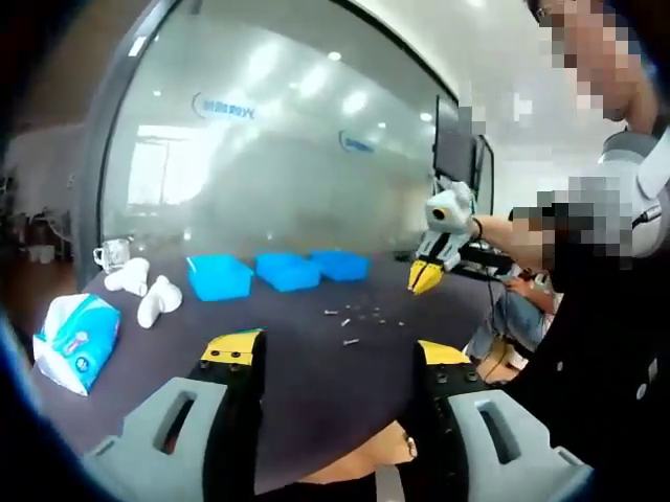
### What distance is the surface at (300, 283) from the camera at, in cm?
The camera is 49.8 cm from the surface at (300, 283).

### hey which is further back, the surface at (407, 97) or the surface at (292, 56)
The surface at (407, 97), I'd say.

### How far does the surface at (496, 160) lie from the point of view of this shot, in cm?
That's 254.1 cm.

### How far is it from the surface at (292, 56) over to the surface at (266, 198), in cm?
About 63.3 cm apart.

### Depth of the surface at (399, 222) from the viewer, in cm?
About 132.6 cm.

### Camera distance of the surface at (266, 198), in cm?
Depth: 76.9 cm.

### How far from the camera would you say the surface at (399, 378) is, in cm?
I'd estimate 22.8 cm.

